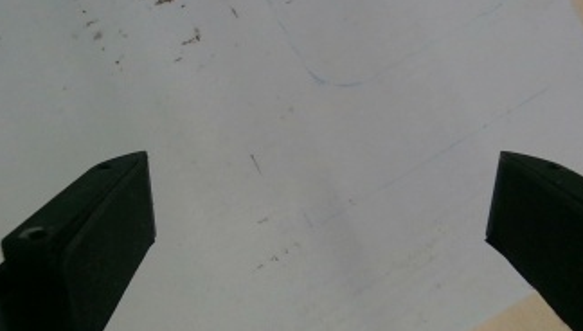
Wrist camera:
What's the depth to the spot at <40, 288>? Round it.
6 centimetres, roughly.
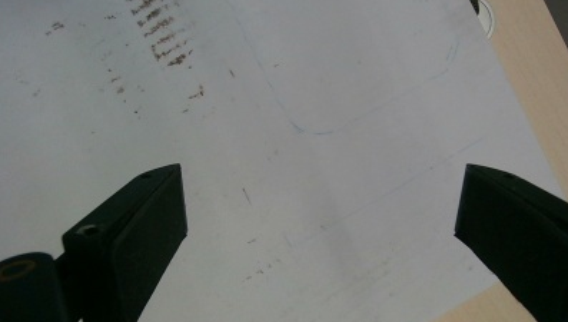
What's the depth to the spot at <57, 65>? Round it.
26 centimetres, roughly.
